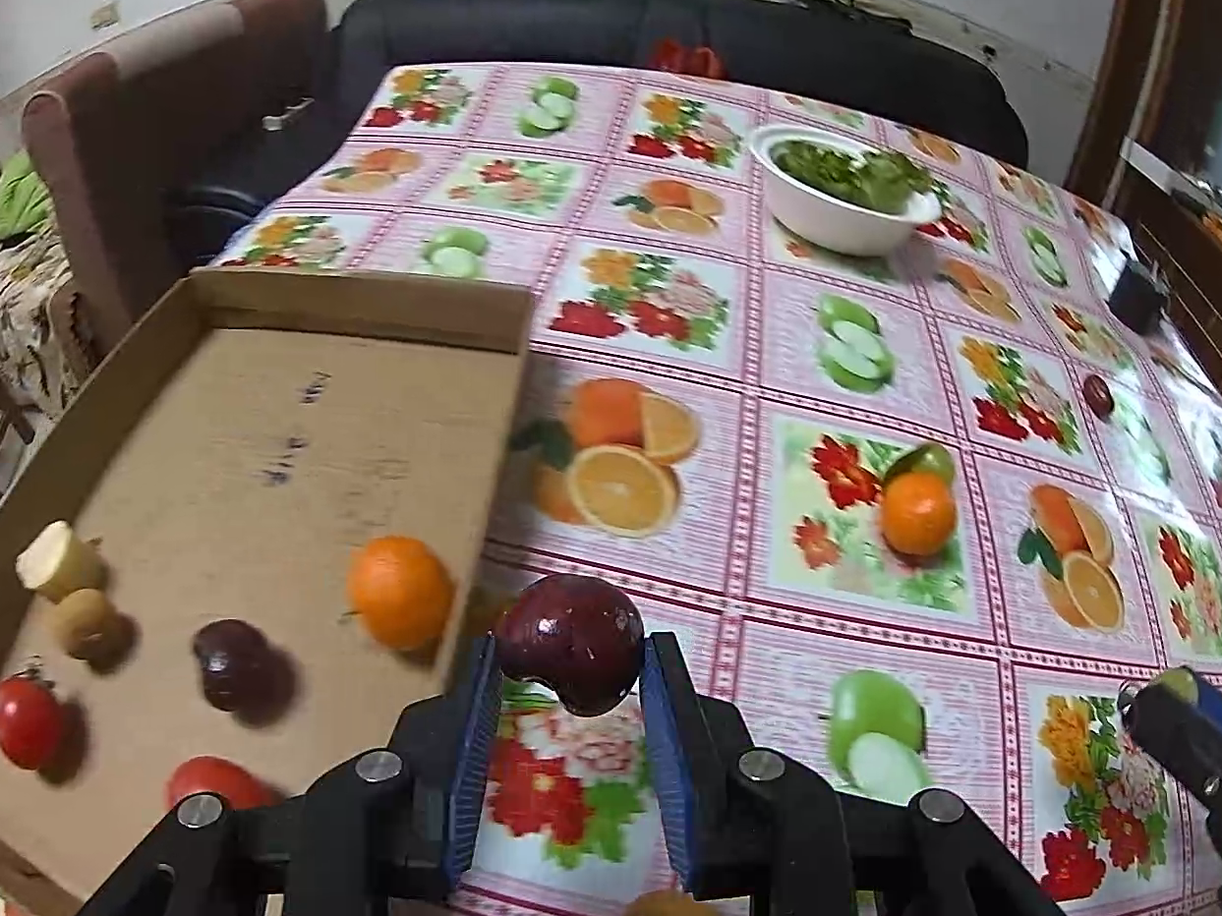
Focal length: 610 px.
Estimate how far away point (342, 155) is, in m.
0.453
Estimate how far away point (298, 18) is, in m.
1.178
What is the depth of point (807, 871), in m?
0.057
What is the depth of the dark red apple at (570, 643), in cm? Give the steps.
Physical size ≈ 2.4 cm
Opposite edges: (547, 687), (605, 582)
Size in the image = √((605 - 547)² + (687 - 582)²) = 120 px
Depth = focal length · physical size / size in the image = 610 · 2.4 / 120 = 12.2 cm
